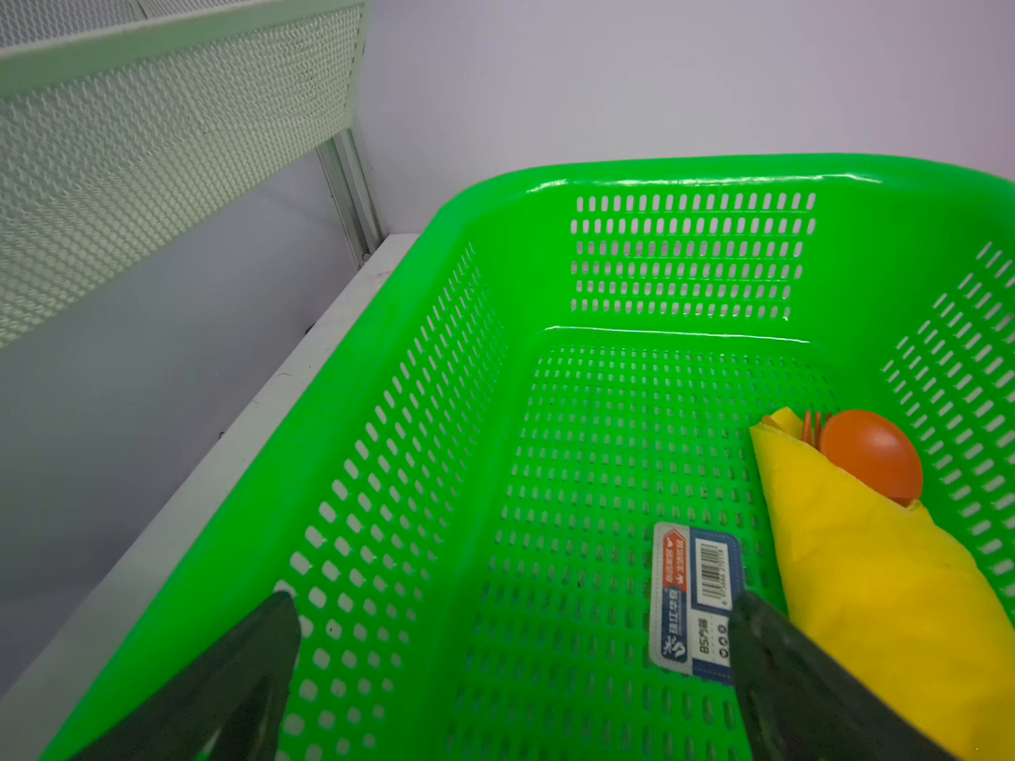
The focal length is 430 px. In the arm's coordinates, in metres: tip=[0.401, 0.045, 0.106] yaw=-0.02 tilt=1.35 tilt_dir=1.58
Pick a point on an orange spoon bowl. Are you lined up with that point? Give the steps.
Orange spoon bowl: at (871, 454)
Going straight down, the gripper lands at: (541, 745)
Offset right in the picture ~ 0.166 m
Offset up in the picture ~ 0.095 m
Picture right, in the arm's axes = (cos(yaw), sin(yaw)) = (cos(-0.02), sin(-0.02)) = (1.000, -0.020)
Picture up, in the arm's axes = (-sin(yaw), cos(yaw)) = (0.020, 1.000)
Move = offset right * picture right + offset up * picture up = 0.166 * (1.000, -0.020) + 0.095 * (0.020, 1.000) = (0.168, 0.092) m
New position = tip + move = (0.401, 0.045) + (0.168, 0.092) = (0.569, 0.137) m
Length of the move = sqrt(0.168**2 + 0.092**2) = 0.192 m
Lined up (within 0.02 m)? 0.192 >= 0.02, so no
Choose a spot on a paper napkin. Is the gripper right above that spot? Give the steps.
Paper napkin: at (874, 579)
Going straight down, the gripper lands at: (541, 745)
Offset right in the picture ~ 0.131 m
Offset up in the picture ~ 0.039 m
Picture right, in the arm's axes = (cos(yaw), sin(yaw)) = (cos(-0.02), sin(-0.02)) = (1.000, -0.020)
Picture up, in the arm's axes = (-sin(yaw), cos(yaw)) = (0.020, 1.000)
Move = offset right * picture right + offset up * picture up = 0.131 * (1.000, -0.020) + 0.039 * (0.020, 1.000) = (0.132, 0.036) m
New position = tip + move = (0.401, 0.045) + (0.132, 0.036) = (0.533, 0.081) m
Length of the move = sqrt(0.132**2 + 0.036**2) = 0.137 m
Lined up (within 0.02 m)? 0.137 >= 0.02, so no
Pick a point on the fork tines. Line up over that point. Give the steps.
Fork tines: at (812, 425)
Going straight down, the gripper lands at: (541, 745)
Offset right in the picture ~ 0.158 m
Offset up in the picture ~ 0.124 m
Picture right, in the arm's axes = (cos(yaw), sin(yaw)) = (cos(-0.02), sin(-0.02)) = (1.000, -0.020)
Picture up, in the arm's axes = (-sin(yaw), cos(yaw)) = (0.020, 1.000)
Move = offset right * picture right + offset up * picture up = 0.158 * (1.000, -0.020) + 0.124 * (0.020, 1.000) = (0.160, 0.121) m
New position = tip + move = (0.401, 0.045) + (0.160, 0.121) = (0.561, 0.166) m
Length of the move = sqrt(0.160**2 + 0.121**2) = 0.201 m
Lined up before moving (within 0.02 m)? 0.201 >= 0.02, so no
